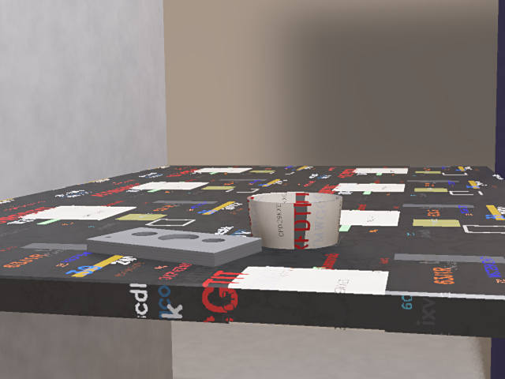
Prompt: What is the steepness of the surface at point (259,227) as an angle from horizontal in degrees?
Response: 83 degrees.

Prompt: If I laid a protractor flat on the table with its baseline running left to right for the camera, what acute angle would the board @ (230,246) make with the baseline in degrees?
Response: 31 degrees.

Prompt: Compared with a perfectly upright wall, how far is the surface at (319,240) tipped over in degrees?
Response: 7 degrees.

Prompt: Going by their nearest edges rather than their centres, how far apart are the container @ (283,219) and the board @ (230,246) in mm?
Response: 16mm.

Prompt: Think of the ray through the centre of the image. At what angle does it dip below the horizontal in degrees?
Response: 6 degrees.

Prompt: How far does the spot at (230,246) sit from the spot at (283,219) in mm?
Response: 69mm.

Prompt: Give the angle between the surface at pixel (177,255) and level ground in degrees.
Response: 90 degrees.

